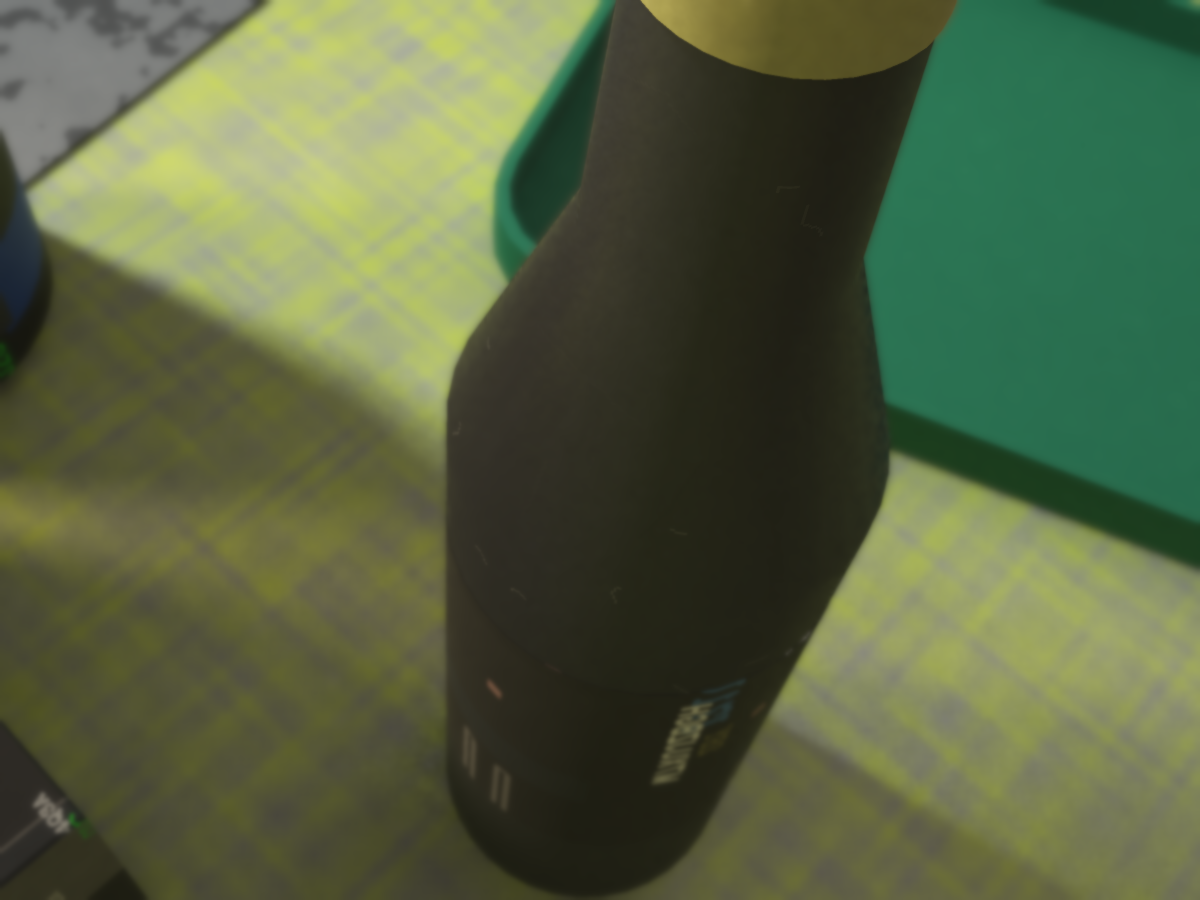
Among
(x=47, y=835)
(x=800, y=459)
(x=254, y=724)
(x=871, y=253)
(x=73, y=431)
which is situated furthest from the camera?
(x=871, y=253)

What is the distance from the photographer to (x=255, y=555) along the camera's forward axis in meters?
0.32

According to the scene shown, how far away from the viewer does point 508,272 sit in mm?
366

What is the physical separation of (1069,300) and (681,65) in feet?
0.95

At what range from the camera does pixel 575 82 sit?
39.5cm

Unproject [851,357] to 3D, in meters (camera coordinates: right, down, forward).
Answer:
(0.028, -0.010, 0.156)

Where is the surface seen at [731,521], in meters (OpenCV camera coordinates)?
(0.015, 0.008, 0.161)

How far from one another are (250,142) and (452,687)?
0.20m

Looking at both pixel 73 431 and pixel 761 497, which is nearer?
pixel 761 497

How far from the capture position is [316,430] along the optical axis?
1.117 feet

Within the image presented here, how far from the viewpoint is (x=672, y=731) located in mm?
204

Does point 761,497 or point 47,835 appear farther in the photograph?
point 47,835

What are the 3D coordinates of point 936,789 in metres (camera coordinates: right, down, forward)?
(0.074, 0.075, 0.308)

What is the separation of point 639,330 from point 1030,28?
1.114 ft

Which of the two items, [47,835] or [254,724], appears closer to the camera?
[47,835]

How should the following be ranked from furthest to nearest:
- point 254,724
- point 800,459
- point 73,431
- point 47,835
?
point 73,431 > point 254,724 > point 47,835 > point 800,459

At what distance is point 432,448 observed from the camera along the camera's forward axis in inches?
13.42

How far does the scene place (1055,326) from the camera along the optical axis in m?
0.38

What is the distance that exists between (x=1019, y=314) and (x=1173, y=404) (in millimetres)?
46

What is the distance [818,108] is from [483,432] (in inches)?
2.69

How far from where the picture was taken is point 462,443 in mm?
177

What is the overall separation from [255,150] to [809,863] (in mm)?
237

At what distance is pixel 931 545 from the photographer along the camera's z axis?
1.115 feet
